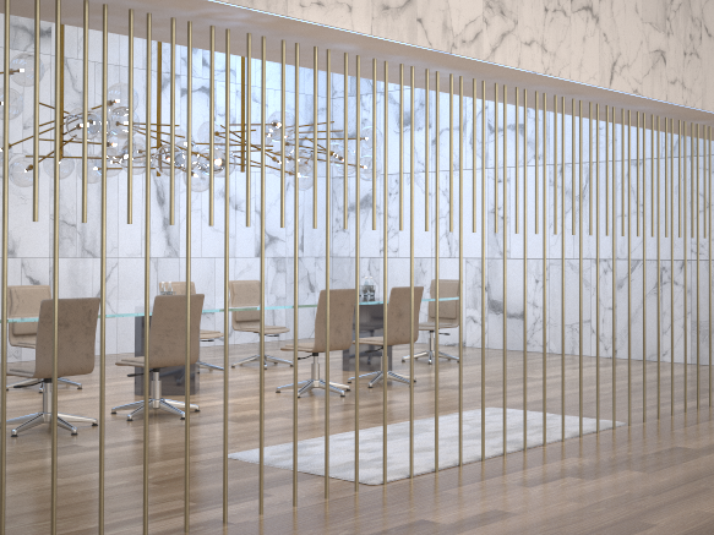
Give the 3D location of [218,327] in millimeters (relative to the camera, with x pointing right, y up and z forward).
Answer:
(-1954, -844, 15409)

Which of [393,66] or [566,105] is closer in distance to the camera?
[393,66]

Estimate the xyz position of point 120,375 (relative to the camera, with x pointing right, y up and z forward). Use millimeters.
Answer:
(-2544, -1157, 11775)

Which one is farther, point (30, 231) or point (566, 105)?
point (30, 231)

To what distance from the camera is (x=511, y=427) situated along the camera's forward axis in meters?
8.24

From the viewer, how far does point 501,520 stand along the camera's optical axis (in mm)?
5465

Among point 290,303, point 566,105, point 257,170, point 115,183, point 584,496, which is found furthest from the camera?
point 257,170

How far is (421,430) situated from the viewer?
8069 mm

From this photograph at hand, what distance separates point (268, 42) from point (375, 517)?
2.61m

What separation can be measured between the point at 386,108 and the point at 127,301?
210 inches

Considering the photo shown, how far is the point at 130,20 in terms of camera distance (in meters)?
4.95

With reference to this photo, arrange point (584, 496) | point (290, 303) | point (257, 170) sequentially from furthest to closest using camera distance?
point (257, 170) → point (290, 303) → point (584, 496)

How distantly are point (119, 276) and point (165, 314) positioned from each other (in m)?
5.74

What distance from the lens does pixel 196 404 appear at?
9551 millimetres

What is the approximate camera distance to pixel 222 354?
1415 cm

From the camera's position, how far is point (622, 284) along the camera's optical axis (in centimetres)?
1365

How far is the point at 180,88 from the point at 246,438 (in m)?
8.09

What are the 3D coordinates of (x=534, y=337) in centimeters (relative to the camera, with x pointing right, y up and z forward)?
(238, -93, 1455)

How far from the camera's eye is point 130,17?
4953mm

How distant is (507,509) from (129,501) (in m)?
2.02

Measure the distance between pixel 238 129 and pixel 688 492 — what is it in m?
10.7

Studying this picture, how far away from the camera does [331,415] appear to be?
29.3ft

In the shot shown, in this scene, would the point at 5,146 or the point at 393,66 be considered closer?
the point at 5,146
